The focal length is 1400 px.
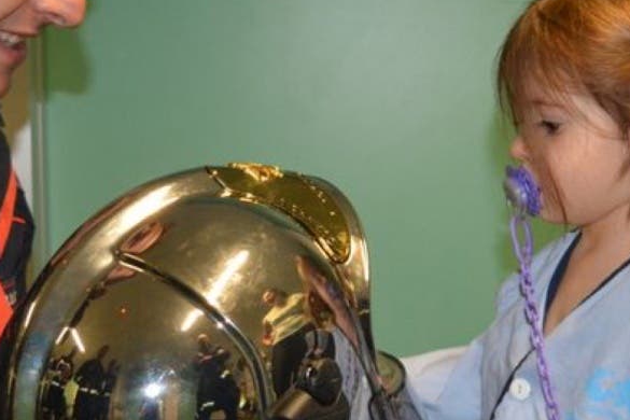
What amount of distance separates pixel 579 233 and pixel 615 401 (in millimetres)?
200

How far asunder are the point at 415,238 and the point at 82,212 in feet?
1.99

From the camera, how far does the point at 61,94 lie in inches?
99.4

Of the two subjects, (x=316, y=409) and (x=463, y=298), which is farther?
(x=463, y=298)

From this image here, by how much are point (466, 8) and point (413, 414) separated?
1338mm

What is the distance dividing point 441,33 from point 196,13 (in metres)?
0.44

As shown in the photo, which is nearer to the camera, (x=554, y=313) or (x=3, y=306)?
(x=3, y=306)

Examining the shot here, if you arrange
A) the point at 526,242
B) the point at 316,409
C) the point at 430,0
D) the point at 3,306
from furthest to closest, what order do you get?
1. the point at 430,0
2. the point at 526,242
3. the point at 3,306
4. the point at 316,409

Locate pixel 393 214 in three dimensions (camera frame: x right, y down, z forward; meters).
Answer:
(0.14, 0.01, 2.54)

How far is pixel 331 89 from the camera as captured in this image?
2511 mm

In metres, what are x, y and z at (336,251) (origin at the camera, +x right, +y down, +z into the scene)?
(0.01, 0.03, 0.91)

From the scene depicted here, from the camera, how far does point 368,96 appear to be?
2.51m

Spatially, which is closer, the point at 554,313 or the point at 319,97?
the point at 554,313

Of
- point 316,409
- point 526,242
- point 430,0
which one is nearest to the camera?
point 316,409

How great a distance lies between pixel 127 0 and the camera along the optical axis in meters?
2.50

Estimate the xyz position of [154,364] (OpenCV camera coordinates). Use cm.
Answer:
(-9, 9, 81)

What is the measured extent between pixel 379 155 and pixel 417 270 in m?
0.22

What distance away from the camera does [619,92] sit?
1.17 meters

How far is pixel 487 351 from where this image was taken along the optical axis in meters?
1.30

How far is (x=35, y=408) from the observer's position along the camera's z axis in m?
0.83

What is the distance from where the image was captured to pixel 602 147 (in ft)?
3.87

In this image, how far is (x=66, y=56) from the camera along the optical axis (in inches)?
99.3

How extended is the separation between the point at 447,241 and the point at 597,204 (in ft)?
4.41
